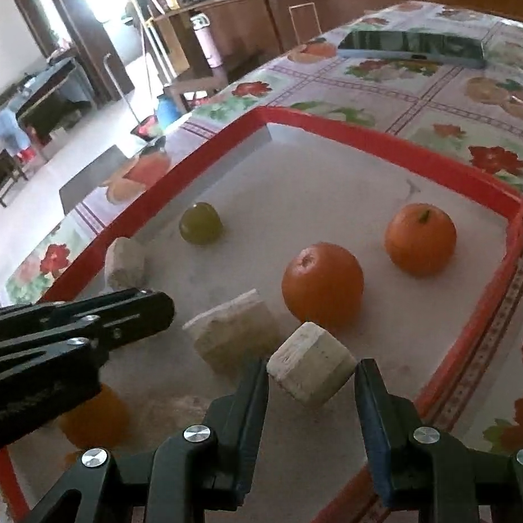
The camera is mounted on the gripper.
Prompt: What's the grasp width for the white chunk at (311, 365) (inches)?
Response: 1.0 inches

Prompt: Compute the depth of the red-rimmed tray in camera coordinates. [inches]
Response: 9.4 inches

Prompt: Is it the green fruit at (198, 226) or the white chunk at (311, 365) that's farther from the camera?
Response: The green fruit

